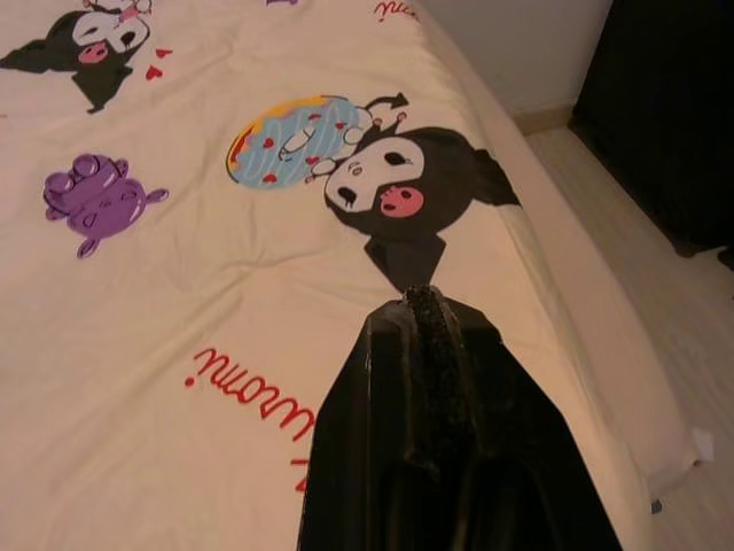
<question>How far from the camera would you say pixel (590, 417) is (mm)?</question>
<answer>I'd estimate 298 mm.</answer>
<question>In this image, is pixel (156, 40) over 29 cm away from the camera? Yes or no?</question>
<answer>yes</answer>
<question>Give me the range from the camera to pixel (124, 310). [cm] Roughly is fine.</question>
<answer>Maybe 38 cm.</answer>
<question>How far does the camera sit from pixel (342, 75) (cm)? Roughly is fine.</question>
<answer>About 52 cm from the camera.</answer>
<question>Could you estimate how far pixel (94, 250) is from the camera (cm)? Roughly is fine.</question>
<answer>It's about 41 cm away.</answer>
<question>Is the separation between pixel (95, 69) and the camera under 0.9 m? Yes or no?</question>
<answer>yes</answer>
